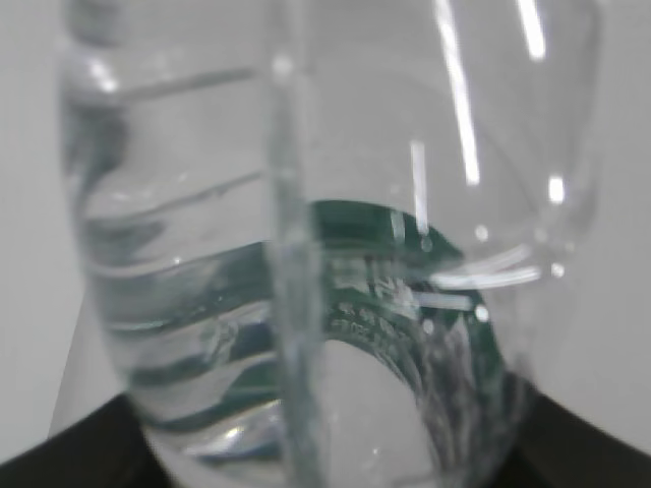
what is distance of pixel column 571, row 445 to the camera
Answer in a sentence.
Pixel column 571, row 445 appears at a camera distance of 68 mm.
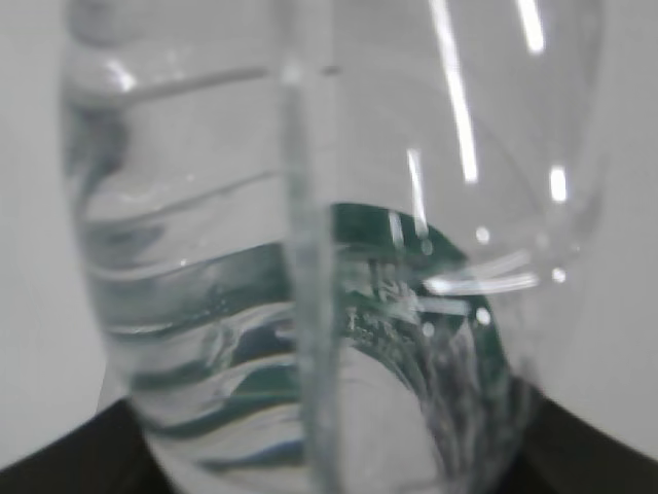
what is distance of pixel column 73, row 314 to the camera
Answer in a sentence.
Pixel column 73, row 314 appears at a camera distance of 411 mm.
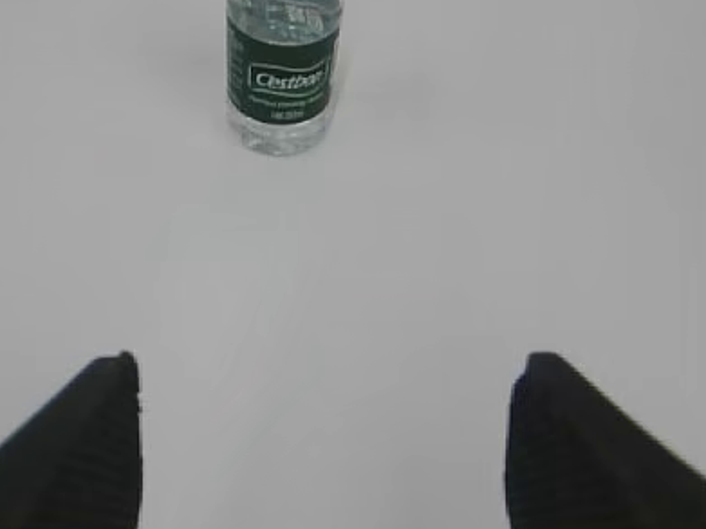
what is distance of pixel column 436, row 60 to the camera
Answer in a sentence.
Pixel column 436, row 60 appears at a camera distance of 549 mm.
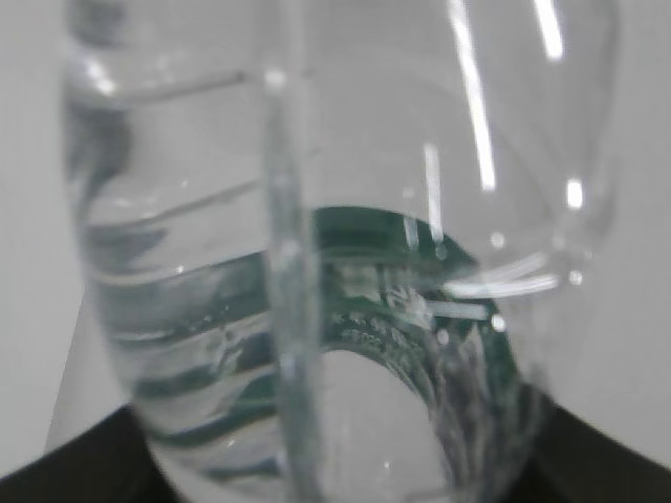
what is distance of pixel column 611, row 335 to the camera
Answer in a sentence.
Pixel column 611, row 335 appears at a camera distance of 335 mm.
